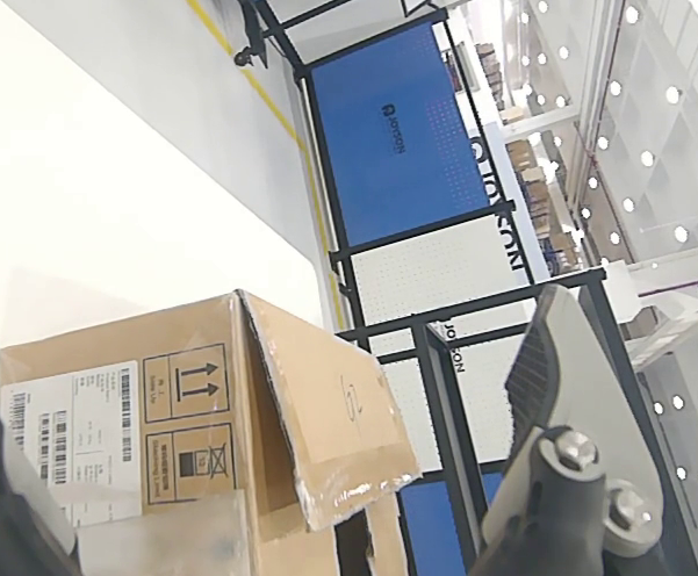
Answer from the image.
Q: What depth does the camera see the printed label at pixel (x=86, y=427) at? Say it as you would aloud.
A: two hundred sixty-eight millimetres
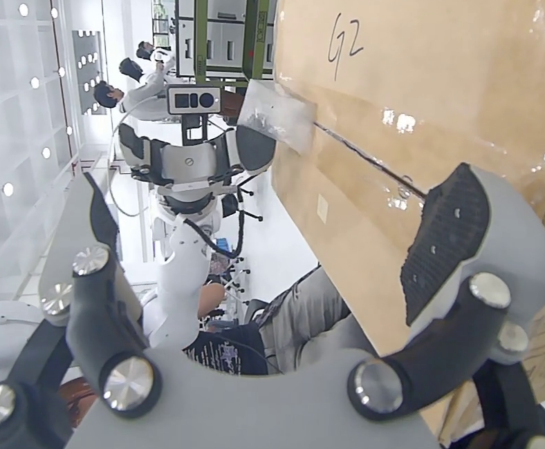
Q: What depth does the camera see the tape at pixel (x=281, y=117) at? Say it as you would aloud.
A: two hundred eighty-four millimetres
